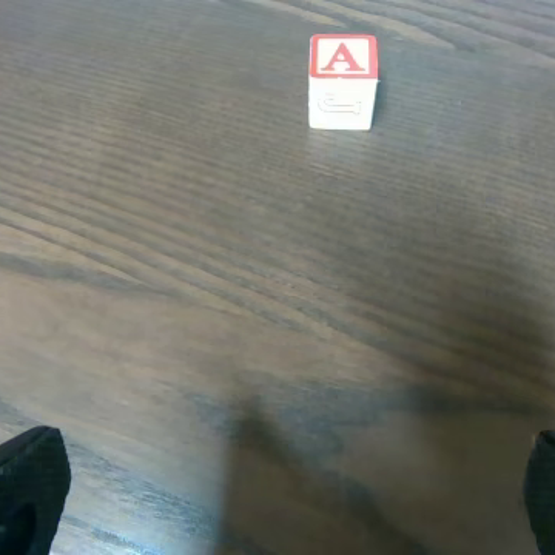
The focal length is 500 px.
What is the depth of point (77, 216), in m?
0.222
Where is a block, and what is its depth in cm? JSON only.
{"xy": [341, 53], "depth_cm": 22.2}
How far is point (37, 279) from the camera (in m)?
0.208
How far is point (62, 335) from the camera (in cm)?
19.6
